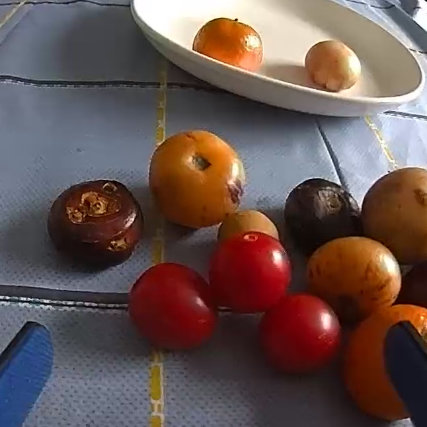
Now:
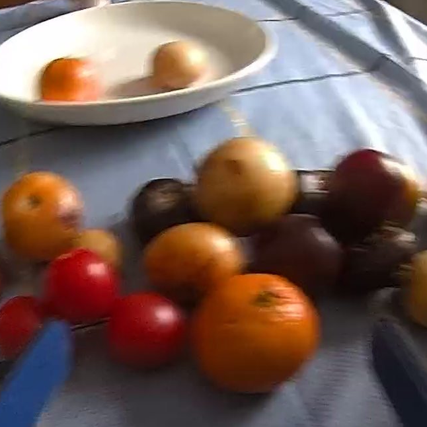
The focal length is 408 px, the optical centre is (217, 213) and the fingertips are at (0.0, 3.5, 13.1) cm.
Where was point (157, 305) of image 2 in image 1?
[323, 312]
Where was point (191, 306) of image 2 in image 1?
[345, 320]
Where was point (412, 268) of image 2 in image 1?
out of view
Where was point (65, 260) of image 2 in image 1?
[245, 241]
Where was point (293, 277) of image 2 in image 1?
out of view
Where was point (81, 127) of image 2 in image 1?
[228, 94]
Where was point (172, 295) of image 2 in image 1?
[332, 305]
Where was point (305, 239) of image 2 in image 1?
out of view
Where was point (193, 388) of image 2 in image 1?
[326, 403]
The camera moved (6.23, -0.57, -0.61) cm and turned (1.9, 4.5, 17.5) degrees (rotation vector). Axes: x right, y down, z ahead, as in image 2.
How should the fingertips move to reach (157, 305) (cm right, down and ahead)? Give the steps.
In image 1: (323, 312)
Lens distortion: small
With the camera's turn undone = (323, 312) rotated by (-1.9, -4.5, -17.5) degrees = (317, 293)
Disparity in x = 317 - 157 = 160 px
Pixels from centre = 317 - 217 = 100 px
Depth = (focal length × move right - pixels from centre × move ahead) / disparity = (408 × 6.23 - 100 × (-0.61)) / 160 = (2541.84 - (-61)) / 160 = 2602.84 / 160 = 16.3 cm
Right of the camera = (x - centre x) × depth / focal length = (157 - 217) × 16.3 / 408 = -2.4 cm
Down from the camera = (y - centre y) × depth / focal length = (305 - 213) × 16.3 / 408 = 3.7 cm
From the fingertips = (right, down, depth) - fingertips = (-2.4, 3.7, 16.3) - (0.0, 3.5, 13.1) = (-2.4, 0.2, 3.2) cm
Is that point where the fingertips would close? no
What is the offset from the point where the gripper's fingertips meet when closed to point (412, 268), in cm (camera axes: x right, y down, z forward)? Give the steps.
In image 1: out of view, so can't triangulate
Depth by eye ≈ 16.9 cm
Right of the camera ≈ 8.9 cm
Down from the camera ≈ 2.5 cm
From the fingertips = (right, down, depth) - fingertips = (8.9, 2.5, 16.9) - (0.0, 3.5, 13.1) = (8.9, -1.0, 3.8) cm
Is that point where the fingertips would close? no
